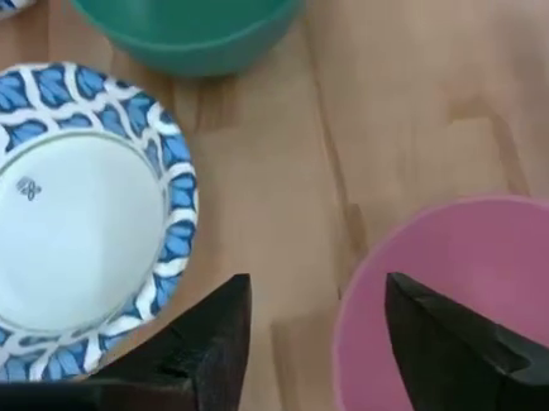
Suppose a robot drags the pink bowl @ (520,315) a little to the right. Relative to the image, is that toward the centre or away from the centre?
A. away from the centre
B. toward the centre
A

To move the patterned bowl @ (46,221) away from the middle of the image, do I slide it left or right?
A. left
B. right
A

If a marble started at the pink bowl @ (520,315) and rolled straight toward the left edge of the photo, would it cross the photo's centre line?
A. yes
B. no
A

